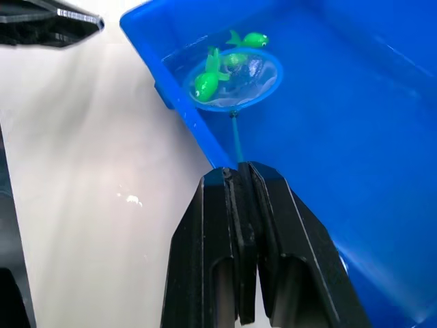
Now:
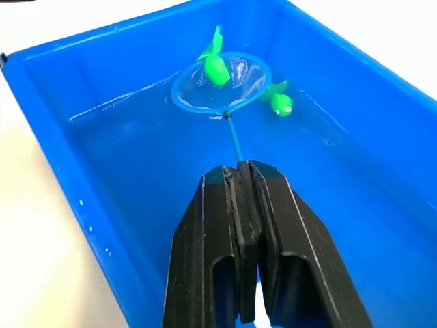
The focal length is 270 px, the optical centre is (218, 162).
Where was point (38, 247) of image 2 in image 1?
[147, 155]
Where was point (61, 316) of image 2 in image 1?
[166, 196]
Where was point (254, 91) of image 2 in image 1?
moved
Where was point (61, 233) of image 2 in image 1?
[160, 146]
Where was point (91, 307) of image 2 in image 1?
[185, 191]
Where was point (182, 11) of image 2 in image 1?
out of view
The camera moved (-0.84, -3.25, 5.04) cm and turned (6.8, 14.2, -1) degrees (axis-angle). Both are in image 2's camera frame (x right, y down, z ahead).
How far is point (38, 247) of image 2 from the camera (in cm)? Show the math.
Match in image 1: (147, 155)
Lens distortion: small
Without the rotation = (147, 155) rotated by (-6.8, -14.2, 1) degrees = (68, 186)
Disparity in y = 186 − 247 = -61 px
Pixels from centre = 186 − 162 = 24 px
Depth = (focal length × move down − pixels from centre × move ahead) ÷ disparity = (270 × (-3.25) − 24 × 5.04) ÷ (-61) = (-877.5 − 120.96) ÷ (-61) = -998.46 ÷ (-61) = 16.4 cm
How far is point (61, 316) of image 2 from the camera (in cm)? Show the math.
Match in image 1: (166, 196)
Lens distortion: small
Without the rotation = (166, 196) rotated by (-6.8, -14.2, 1) degrees = (88, 232)
Disparity in y = 232 − 316 = -84 px
Pixels from centre = 232 − 162 = 70 px
Depth = (focal length × move down − pixels from centre × move ahead) ÷ disparity = (270 × (-3.25) − 70 × 5.04) ÷ (-84) = (-877.5 − 352.8) ÷ (-84) = -1230.3 ÷ (-84) = 14.6 cm
